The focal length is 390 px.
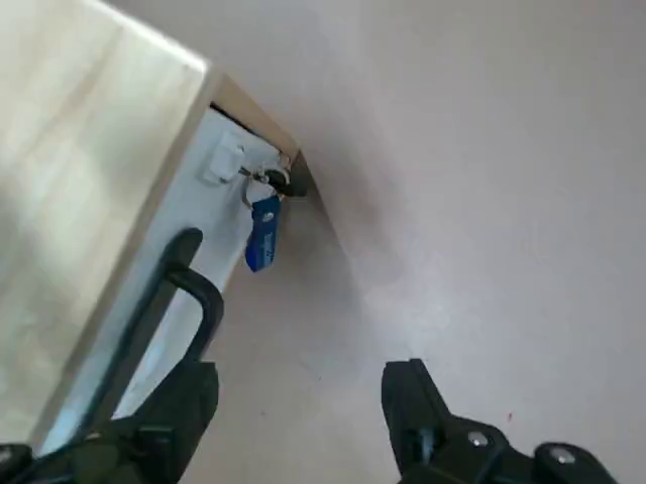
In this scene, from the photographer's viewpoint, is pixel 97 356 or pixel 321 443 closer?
pixel 97 356

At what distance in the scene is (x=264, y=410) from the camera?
36.3 centimetres

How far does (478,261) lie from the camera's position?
33.1 cm

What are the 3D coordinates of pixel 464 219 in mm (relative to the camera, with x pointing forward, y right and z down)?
(328, 117, -23)

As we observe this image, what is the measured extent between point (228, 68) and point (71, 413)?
27.8 centimetres

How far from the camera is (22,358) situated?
0.146m

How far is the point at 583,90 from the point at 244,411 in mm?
402

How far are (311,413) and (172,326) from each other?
0.180m

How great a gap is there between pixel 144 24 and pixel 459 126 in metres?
0.256

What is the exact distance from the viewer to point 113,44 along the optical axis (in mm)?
130

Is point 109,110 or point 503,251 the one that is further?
point 503,251

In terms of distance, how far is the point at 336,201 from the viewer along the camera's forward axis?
33.6 cm

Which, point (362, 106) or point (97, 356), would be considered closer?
point (97, 356)

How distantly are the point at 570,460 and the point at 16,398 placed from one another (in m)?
0.183

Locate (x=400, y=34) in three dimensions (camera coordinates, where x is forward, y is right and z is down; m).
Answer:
(0.317, 0.060, -0.173)

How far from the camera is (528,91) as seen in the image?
0.313 meters

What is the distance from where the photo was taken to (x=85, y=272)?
0.462ft

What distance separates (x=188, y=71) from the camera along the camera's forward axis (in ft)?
0.427

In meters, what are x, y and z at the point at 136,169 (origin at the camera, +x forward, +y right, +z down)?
(0.135, -0.066, -0.027)

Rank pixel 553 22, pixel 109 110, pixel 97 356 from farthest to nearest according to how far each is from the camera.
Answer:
pixel 553 22 → pixel 97 356 → pixel 109 110

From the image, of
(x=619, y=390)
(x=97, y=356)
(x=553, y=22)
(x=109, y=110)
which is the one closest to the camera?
(x=109, y=110)

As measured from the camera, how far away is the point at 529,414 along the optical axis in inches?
13.47

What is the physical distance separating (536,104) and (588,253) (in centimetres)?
13.1
